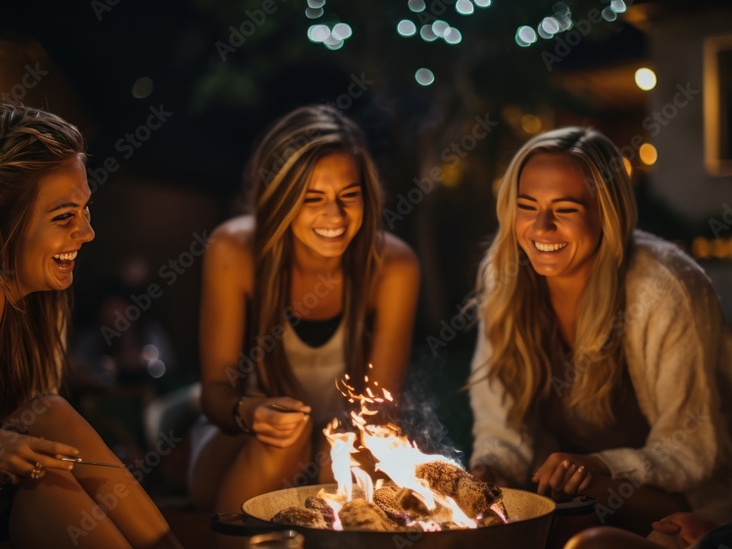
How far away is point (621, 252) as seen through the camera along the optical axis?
140 inches

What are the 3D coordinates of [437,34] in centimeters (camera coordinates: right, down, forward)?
(106, -357, 1272)

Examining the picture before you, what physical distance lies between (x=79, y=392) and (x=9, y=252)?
13.9 ft

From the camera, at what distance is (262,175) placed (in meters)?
4.01

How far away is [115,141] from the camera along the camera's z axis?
45.9 feet

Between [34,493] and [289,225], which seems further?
[289,225]

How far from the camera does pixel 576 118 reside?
679 inches

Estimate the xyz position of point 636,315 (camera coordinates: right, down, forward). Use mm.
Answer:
(1114, 168, 3515)

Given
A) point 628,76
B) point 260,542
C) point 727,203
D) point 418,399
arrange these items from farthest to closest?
1. point 628,76
2. point 727,203
3. point 418,399
4. point 260,542

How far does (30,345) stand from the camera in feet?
10.1

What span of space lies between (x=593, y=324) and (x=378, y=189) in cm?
118

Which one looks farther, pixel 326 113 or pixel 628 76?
pixel 628 76

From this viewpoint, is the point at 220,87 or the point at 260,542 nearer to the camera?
the point at 260,542

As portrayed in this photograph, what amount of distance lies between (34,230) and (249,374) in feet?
4.93

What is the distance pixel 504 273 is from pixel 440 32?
951 centimetres

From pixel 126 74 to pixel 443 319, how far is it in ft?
23.5

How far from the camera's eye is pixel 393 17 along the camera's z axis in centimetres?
1265

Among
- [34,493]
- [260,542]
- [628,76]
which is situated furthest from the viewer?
[628,76]

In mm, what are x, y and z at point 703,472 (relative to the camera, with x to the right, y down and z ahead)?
(1309, 767, 3311)

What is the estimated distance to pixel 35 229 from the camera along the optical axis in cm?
290

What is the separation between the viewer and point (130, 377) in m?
8.82

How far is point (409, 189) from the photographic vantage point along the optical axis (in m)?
14.6

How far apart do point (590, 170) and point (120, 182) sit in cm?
1108
